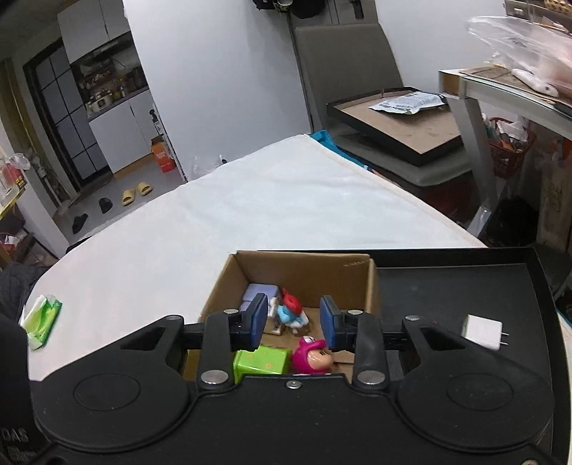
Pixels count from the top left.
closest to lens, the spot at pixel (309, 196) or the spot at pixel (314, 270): the spot at pixel (314, 270)
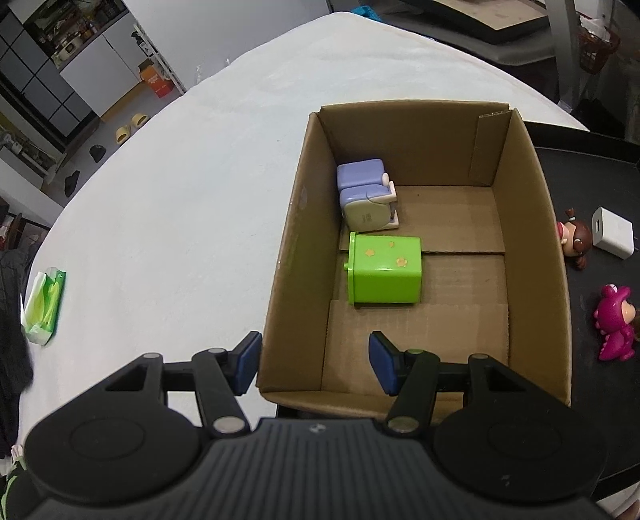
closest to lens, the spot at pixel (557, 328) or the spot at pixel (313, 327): the spot at pixel (557, 328)
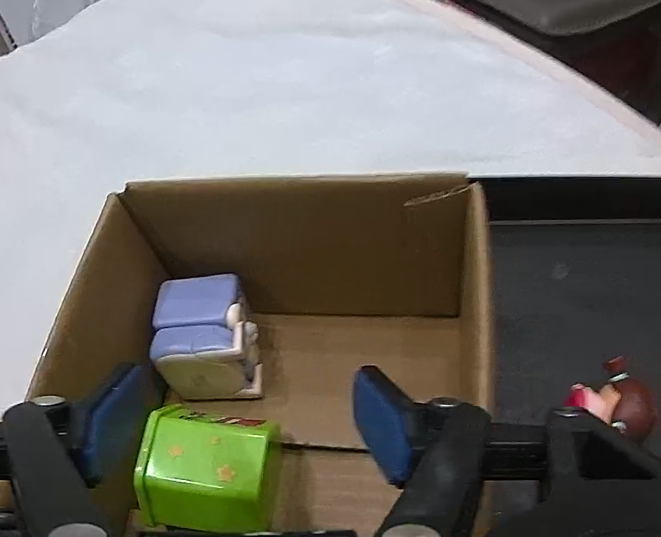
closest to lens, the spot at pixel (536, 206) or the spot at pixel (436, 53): the spot at pixel (536, 206)
